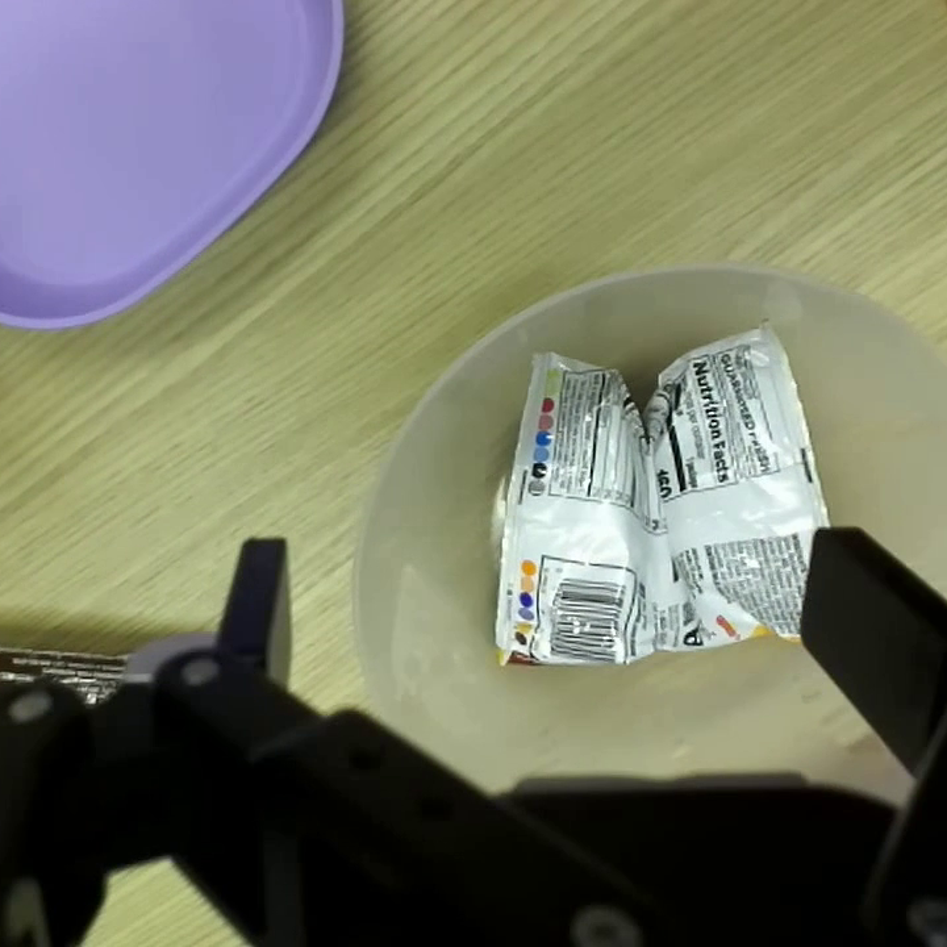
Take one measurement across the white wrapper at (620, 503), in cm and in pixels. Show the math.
Actual size ≈ 10.5 cm
Opposite edges: (505, 518), (816, 480)
Apparent size = √((816 − 505)² + (518 − 480)²) = 313 px
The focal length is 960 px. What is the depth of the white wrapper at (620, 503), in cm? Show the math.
Depth = focal length × actual size / apparent size = 960 × 10.5 / 313 = 32.2 cm
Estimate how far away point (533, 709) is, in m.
0.36
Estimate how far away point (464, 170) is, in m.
0.35
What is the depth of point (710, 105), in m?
0.34
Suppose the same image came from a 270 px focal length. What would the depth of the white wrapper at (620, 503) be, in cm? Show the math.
Depth = focal length × actual size / apparent size = 270 × 10.5 / 313 = 9.1 cm
